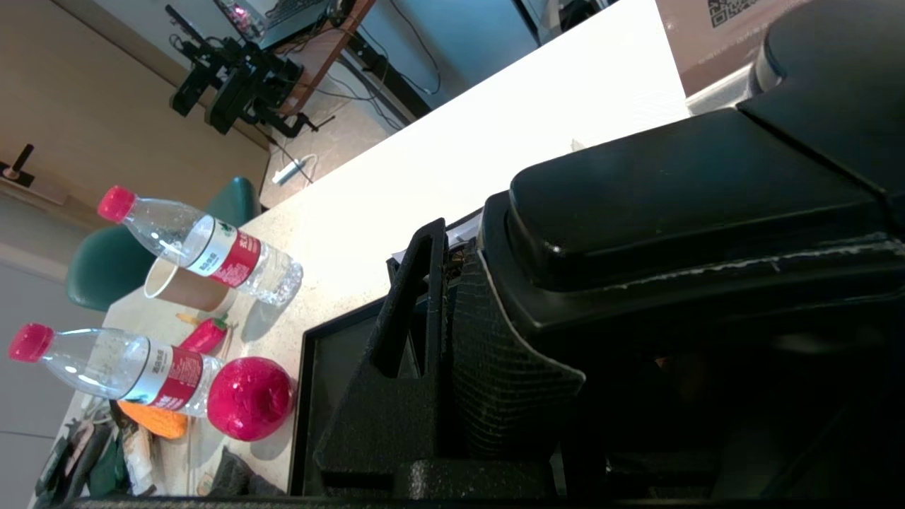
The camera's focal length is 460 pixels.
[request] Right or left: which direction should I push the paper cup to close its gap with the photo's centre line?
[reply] right
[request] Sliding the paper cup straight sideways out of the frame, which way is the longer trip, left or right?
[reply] right
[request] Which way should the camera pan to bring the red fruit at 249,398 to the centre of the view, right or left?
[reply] left
